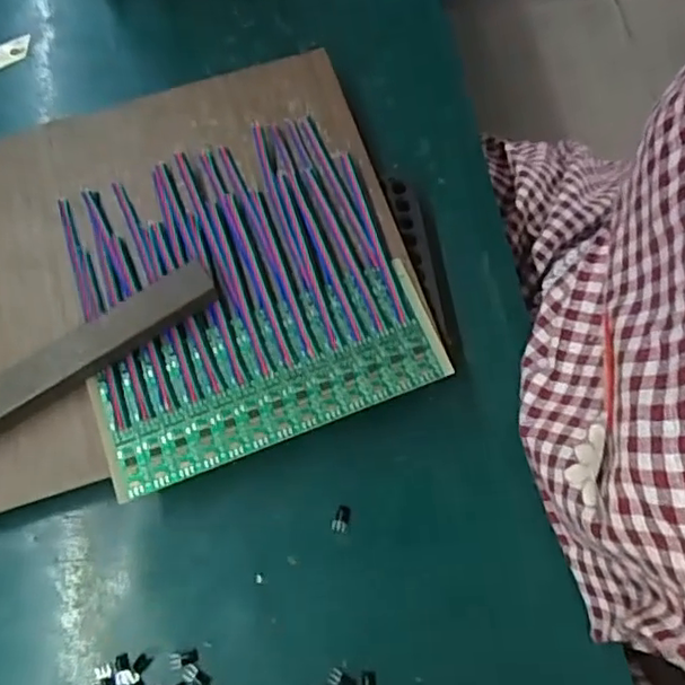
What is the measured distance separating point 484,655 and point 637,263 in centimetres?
19.0

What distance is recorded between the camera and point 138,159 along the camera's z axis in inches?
14.48

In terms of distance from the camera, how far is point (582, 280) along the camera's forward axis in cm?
33.6

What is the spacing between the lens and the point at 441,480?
350 mm

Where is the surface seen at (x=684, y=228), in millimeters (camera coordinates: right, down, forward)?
(110, -37, 224)

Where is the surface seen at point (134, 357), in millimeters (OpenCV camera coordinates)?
(-101, 7, 332)

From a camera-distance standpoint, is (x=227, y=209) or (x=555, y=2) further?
(x=555, y=2)

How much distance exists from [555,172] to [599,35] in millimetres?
1083

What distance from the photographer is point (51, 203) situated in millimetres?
355

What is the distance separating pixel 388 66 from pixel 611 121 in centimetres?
110.4

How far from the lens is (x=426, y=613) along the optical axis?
1.094 ft

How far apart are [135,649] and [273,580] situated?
0.070 meters

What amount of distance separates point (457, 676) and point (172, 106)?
1.061ft

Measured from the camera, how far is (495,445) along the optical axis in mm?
353

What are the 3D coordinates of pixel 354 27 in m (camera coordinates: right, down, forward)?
(0.008, -0.204, 0.432)

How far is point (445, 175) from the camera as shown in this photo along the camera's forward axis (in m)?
0.405

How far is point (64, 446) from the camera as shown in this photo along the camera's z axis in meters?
0.321

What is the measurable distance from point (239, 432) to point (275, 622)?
9.0 cm

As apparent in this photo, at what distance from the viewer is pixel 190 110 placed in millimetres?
377

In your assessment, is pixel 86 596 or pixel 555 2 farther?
pixel 555 2
